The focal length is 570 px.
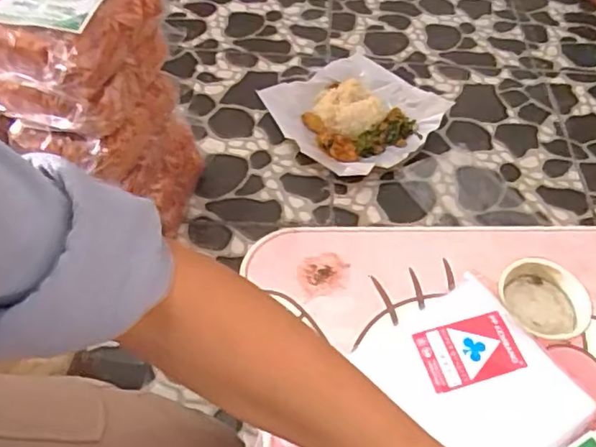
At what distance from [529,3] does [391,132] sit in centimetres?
49.8

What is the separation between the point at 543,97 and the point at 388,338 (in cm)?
69.3

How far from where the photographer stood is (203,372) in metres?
0.30

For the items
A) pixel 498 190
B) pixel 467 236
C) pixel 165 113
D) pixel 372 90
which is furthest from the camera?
pixel 372 90

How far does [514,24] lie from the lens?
1.07 meters

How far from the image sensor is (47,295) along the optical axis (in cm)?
25.0

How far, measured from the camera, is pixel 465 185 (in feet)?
2.77

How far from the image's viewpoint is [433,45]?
3.403 ft

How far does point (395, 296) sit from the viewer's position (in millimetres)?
476

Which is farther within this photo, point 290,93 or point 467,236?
point 290,93

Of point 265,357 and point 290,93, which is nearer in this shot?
point 265,357

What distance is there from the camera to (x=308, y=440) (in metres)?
0.30

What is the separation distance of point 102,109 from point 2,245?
36.0 centimetres

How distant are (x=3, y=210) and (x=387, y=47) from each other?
89.5 cm

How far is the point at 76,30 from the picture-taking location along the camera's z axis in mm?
514

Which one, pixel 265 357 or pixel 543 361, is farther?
pixel 543 361

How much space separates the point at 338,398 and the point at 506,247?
0.893ft

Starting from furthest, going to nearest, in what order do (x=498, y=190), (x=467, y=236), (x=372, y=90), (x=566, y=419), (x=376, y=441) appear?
(x=372, y=90), (x=498, y=190), (x=467, y=236), (x=566, y=419), (x=376, y=441)

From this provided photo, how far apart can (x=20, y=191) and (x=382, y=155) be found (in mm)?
680

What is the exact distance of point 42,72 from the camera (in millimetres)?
517

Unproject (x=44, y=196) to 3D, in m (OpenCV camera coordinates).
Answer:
(-0.106, -0.013, 0.251)

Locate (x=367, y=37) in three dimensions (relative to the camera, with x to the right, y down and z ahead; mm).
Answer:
(133, -353, 1037)

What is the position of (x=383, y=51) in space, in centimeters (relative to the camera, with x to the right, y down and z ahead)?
(16.1, -32.1, 101.7)
